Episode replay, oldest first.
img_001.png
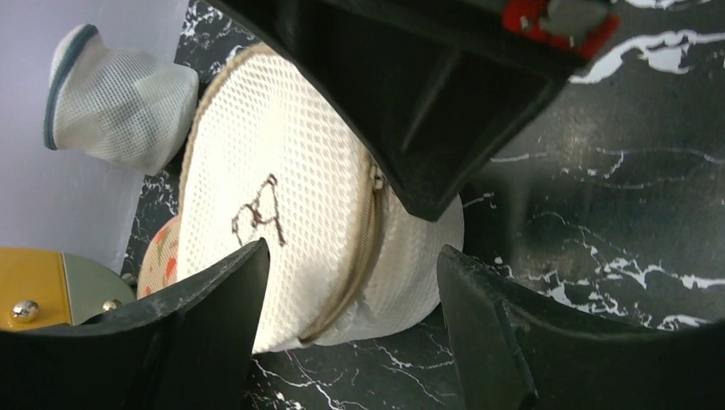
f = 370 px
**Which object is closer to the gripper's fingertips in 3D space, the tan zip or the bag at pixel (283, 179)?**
tan zip

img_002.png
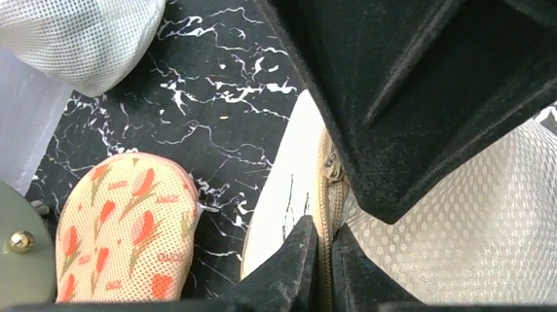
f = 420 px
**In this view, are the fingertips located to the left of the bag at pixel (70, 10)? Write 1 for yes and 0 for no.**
0

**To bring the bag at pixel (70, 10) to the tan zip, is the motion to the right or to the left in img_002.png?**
right

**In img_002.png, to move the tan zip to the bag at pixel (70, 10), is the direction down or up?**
up

